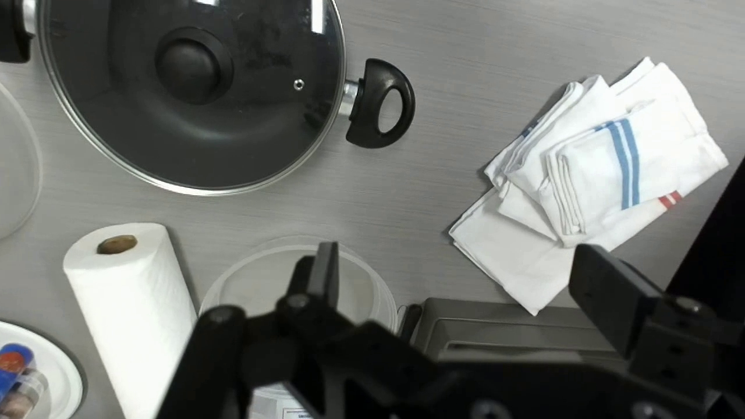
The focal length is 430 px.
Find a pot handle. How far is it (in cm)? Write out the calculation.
Pixel: (384, 79)
Edge pixels: (372, 148), (395, 67)
Apparent span = √((395 - 372)² + (148 - 67)²) = 84 px
Actual span ≈ 7.6 cm
Depth = focal length · actual span / apparent span = 430 · 7.6 / 84 = 38.9 cm
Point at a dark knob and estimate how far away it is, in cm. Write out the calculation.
Pixel: (192, 57)
Edge pixels: (165, 87), (221, 44)
Apparent span = √((221 - 165)² + (87 - 44)²) = 71 px
Actual span ≈ 5.4 cm
Depth = focal length · actual span / apparent span = 430 · 5.4 / 71 = 32.7 cm
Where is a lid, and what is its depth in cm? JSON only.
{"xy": [198, 80], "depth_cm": 32.2}
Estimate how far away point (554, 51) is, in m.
0.50
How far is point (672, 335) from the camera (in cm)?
9.7
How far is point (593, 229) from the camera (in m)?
0.59
